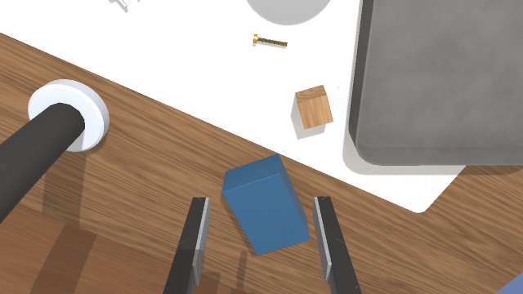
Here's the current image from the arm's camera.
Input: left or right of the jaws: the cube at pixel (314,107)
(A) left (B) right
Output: B
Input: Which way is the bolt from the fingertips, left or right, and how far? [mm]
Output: Right by 9 millimeters
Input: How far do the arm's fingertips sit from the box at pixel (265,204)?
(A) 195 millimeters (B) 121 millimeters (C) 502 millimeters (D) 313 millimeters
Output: D
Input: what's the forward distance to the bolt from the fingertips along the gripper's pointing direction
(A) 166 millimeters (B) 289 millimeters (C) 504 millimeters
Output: B
